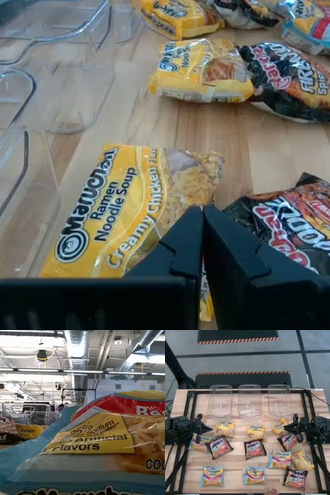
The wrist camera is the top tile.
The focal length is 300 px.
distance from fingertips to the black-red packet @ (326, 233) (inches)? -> 5.1
